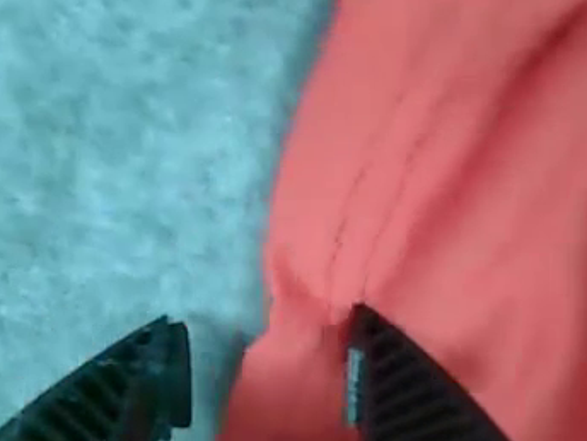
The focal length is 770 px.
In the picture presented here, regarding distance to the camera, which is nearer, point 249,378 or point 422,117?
point 422,117

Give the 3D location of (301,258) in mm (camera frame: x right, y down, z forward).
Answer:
(1, 6, 117)

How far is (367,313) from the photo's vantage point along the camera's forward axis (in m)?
0.12

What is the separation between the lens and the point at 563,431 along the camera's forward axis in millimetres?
128

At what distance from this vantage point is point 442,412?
0.10 meters

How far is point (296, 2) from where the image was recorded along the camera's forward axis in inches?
3.90

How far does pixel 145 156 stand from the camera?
11.2cm

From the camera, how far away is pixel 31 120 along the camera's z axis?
110mm

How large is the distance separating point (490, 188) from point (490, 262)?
0.037 ft

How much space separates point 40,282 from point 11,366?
0.071ft

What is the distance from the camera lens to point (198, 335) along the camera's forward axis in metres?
0.13

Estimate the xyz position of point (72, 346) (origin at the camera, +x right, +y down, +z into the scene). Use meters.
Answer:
(-0.039, 0.022, 0.133)

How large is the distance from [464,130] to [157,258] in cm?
5.0

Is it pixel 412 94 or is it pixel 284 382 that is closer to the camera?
pixel 412 94

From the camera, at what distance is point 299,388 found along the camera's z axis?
13.1 cm

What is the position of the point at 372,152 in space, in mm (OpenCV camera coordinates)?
(11, -9, 108)

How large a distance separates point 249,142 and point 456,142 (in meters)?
0.03

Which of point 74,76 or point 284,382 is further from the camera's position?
point 284,382

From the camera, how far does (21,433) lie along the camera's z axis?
99 millimetres

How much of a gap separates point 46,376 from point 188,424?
0.03m
